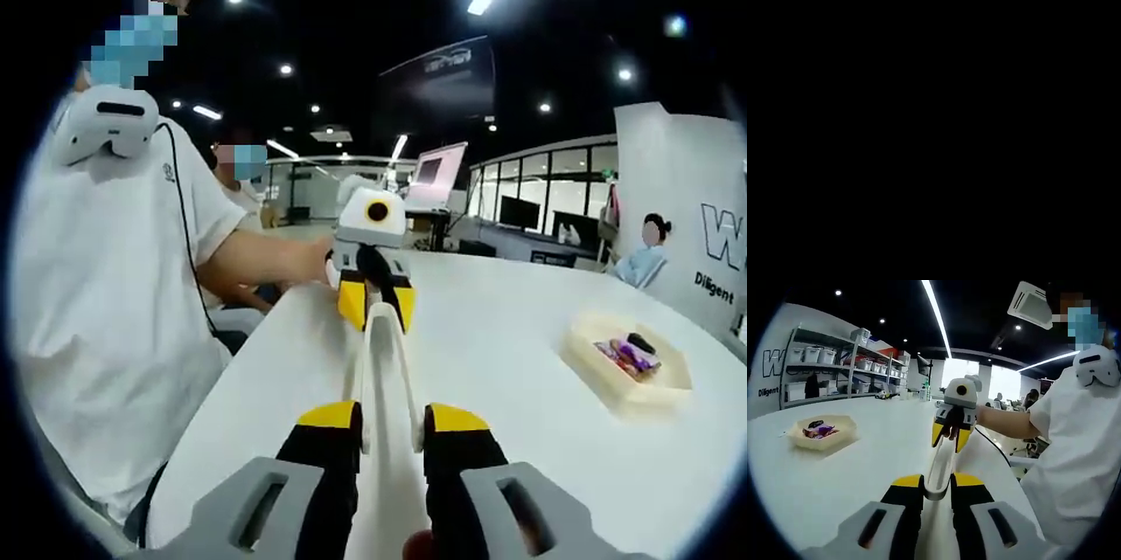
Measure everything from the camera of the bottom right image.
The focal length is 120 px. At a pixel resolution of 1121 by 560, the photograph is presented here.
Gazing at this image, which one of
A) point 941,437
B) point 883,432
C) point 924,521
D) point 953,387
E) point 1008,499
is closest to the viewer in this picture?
point 924,521

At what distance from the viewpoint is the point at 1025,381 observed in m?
4.773

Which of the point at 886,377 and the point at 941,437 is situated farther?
the point at 886,377

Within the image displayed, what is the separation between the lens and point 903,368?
4.375 meters

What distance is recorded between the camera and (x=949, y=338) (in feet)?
12.028

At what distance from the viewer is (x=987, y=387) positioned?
519.6 centimetres

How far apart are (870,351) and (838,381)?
1.043 meters

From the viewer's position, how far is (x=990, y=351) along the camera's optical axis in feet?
13.298

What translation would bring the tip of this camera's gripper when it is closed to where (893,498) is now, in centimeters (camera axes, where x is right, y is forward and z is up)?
(-2.5, -6.0, -0.1)

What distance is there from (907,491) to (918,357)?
217.4 cm

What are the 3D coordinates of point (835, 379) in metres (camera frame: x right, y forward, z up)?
(-2.167, 1.899, 0.869)

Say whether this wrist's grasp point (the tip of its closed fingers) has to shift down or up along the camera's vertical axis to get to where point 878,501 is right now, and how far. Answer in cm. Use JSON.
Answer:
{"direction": "down", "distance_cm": 4.4}

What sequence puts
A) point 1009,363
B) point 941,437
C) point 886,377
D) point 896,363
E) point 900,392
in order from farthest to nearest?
1. point 1009,363
2. point 896,363
3. point 886,377
4. point 900,392
5. point 941,437

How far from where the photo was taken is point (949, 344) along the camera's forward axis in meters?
4.169

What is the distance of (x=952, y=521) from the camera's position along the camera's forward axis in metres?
0.097

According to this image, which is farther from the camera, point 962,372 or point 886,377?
point 962,372

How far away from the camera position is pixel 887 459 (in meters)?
0.200

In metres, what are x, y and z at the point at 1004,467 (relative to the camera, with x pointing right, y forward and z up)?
(0.137, 0.209, -0.096)

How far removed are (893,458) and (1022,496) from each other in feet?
0.749

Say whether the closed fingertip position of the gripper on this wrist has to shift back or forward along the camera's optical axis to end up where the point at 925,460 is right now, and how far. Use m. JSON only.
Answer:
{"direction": "forward", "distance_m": 0.093}

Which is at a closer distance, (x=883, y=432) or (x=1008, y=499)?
(x=1008, y=499)

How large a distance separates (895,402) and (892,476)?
2.959ft

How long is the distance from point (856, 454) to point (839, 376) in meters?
2.859

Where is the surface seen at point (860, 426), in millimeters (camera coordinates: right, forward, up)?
(-242, 337, -21)

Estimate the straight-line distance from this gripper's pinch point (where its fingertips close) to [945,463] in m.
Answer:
0.097

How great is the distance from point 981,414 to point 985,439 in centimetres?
8.4

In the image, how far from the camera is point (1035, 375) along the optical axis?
4.515m
